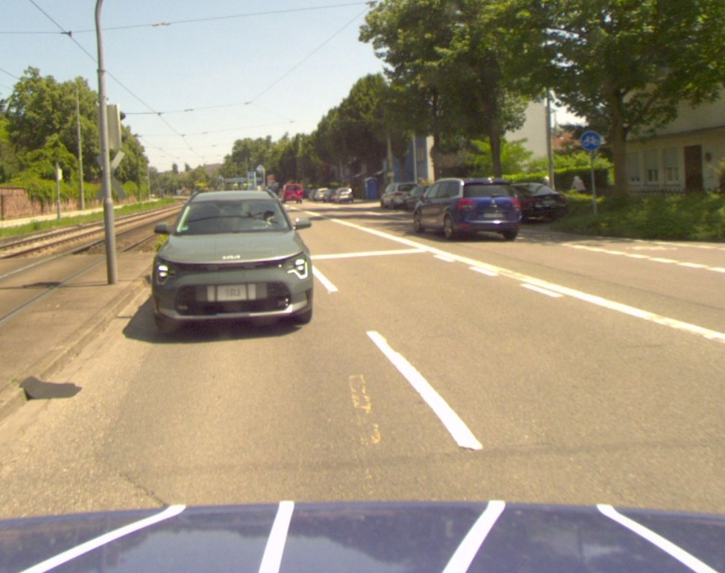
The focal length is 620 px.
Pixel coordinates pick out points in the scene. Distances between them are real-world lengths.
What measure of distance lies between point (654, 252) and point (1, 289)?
44.2 feet

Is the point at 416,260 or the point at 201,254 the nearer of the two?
the point at 201,254

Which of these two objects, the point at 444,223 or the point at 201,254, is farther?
the point at 444,223

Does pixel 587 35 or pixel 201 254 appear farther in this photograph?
pixel 587 35

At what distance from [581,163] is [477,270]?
32722 millimetres

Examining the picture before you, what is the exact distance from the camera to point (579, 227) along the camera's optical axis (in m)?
19.4

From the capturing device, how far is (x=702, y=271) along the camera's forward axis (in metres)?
11.4

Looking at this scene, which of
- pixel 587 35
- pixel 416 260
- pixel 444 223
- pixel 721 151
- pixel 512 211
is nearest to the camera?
pixel 416 260

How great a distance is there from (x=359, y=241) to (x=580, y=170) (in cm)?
2167

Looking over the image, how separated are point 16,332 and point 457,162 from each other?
4178cm

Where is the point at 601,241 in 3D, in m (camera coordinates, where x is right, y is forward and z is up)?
(6.18, 17.34, 1.30)

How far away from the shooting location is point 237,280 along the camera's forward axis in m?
6.37

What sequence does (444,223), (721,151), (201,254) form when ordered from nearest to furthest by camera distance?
(201,254), (444,223), (721,151)

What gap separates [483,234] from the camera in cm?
1484

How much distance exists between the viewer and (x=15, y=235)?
2257 cm

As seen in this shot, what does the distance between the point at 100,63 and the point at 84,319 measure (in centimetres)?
424

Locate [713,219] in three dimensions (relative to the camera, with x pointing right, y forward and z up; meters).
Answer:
(8.82, 17.06, 1.86)

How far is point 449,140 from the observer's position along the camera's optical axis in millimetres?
46434

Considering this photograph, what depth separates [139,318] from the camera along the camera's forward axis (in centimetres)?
837

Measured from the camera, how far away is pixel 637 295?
916cm

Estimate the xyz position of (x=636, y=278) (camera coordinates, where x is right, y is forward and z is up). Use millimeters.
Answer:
(4308, 10697, 216)

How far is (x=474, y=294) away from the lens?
9512 millimetres

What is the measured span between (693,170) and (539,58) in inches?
520
